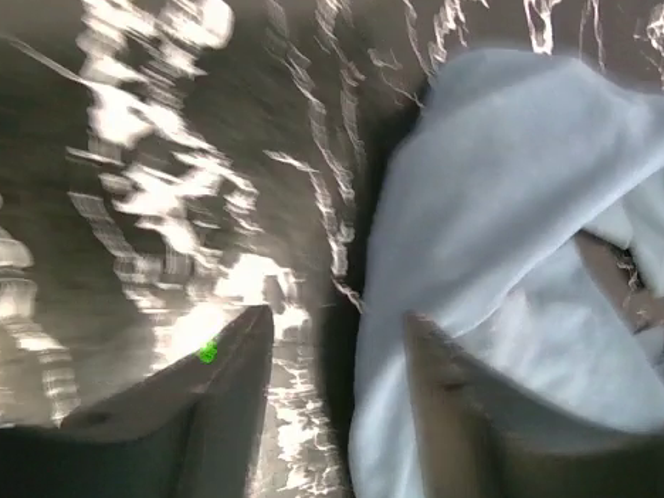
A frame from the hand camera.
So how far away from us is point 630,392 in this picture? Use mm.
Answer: 293
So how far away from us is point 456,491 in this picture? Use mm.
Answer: 78
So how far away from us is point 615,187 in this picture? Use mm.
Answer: 225
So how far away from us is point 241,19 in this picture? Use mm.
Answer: 230
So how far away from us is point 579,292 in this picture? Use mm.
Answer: 299
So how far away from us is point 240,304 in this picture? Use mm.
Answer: 243
